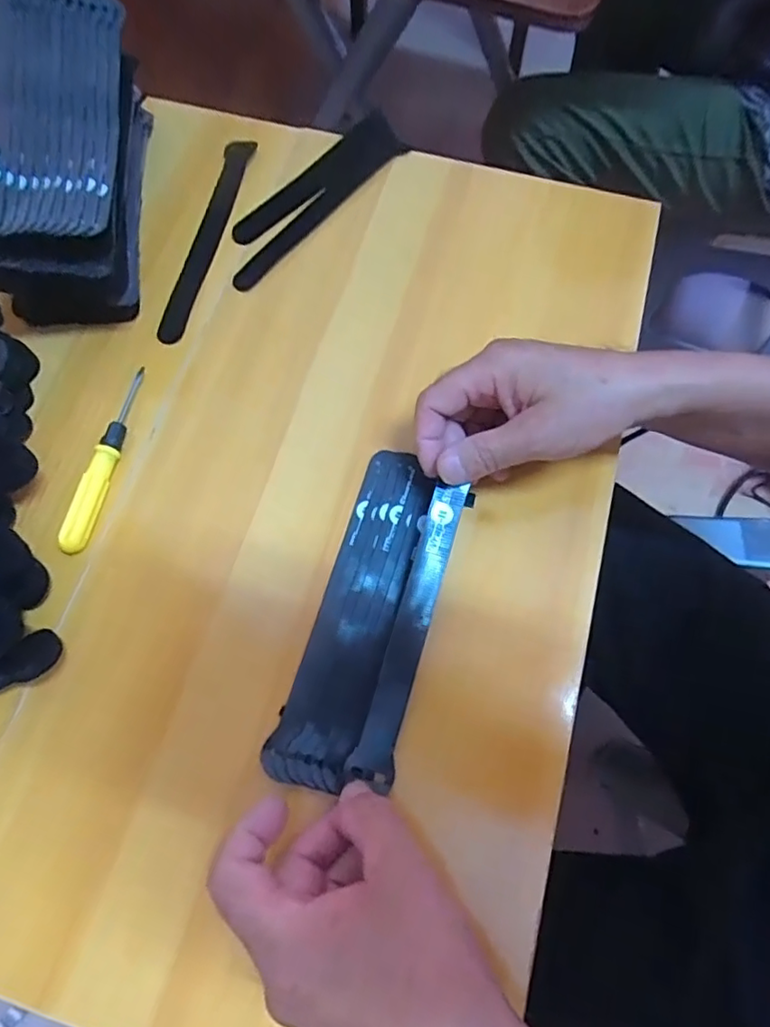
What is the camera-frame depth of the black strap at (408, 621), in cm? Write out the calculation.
Edges: (445, 486), (368, 785)
True size parallel to the image plane ≈ 17.9 cm
Size in the image = √((445 - 368)² + (785 - 486)²) = 309 px
Focal length ≈ 580 px
Depth = focal length × true size / size in the image = 580 × 17.9 / 309 = 33.6 cm
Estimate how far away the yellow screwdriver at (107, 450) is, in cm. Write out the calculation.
Edges: (142, 367), (67, 555)
True size parallel to the image plane ≈ 13.0 cm
Size in the image = √((142 - 67)² + (555 - 367)²) = 202 px
Depth = focal length × true size / size in the image = 580 × 13.0 / 202 = 37.3 cm
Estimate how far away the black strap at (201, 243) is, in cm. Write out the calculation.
Edges: (243, 141), (164, 344)
True size parallel to the image plane ≈ 16.6 cm
Size in the image = √((243 - 164)² + (344 - 141)²) = 218 px
Depth = focal length × true size / size in the image = 580 × 16.6 / 218 = 44.2 cm
